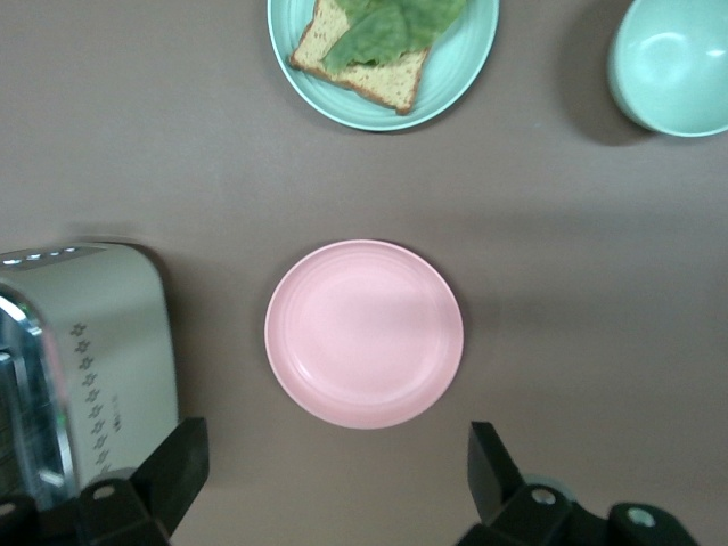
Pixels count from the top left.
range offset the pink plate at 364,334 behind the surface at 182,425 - 12.6 inches
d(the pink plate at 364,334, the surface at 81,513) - 14.6 inches
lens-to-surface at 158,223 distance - 17.7 inches
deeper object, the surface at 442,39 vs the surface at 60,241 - the surface at 60,241
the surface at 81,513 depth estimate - 3.8 inches
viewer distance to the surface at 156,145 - 17.1 inches
